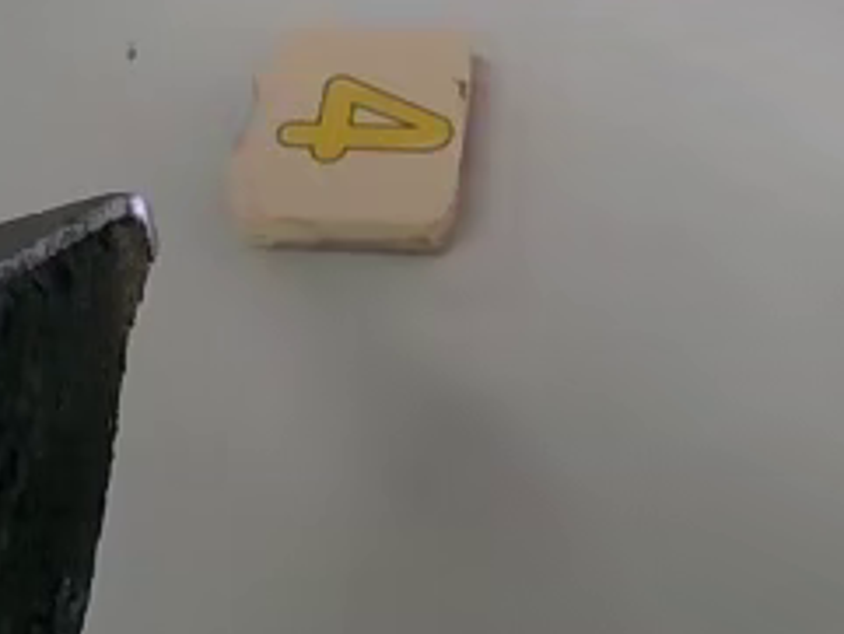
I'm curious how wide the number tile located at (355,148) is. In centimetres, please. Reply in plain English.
The number tile located at (355,148): about 2.6 centimetres.

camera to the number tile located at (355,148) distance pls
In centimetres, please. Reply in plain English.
It's about 16.2 centimetres away.

